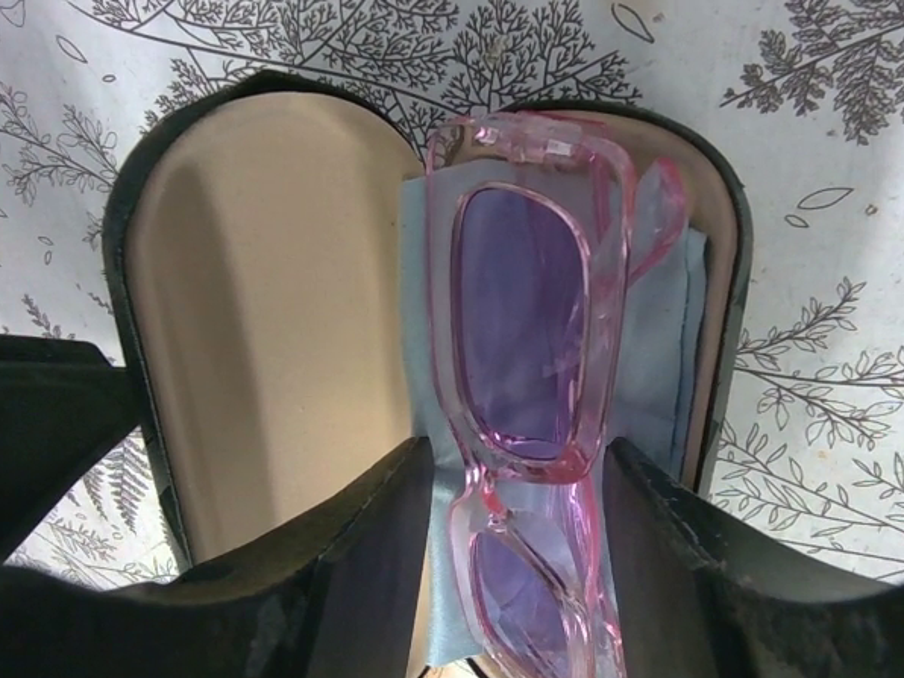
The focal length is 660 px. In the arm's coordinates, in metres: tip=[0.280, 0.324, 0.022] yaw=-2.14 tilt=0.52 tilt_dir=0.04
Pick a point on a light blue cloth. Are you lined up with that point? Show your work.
Light blue cloth: pixel (666, 296)
Where the gripper would land: (515, 452)
Gap right in the image ≈ 0.031 m
Gap up in the image ≈ 0.042 m
Image right, in the arm's axes = (cos(yaw), sin(yaw)) = (cos(-2.14), sin(-2.14)) = (-0.539, -0.842)
Image up, in the arm's axes = (-sin(yaw), cos(yaw)) = (0.842, -0.539)
Move = gap right * image right + gap up * image up = 0.031 * (-0.539, -0.842) + 0.042 * (0.842, -0.539) = (0.019, -0.049) m
Goal = tip + move = (0.280, 0.324) + (0.019, -0.049) = (0.299, 0.275) m
Length of the move = sqrt(0.019^2 + (-0.049)^2) = 0.053 m
Lined up (within 0.02 m)? 0.053 >= 0.02, so no
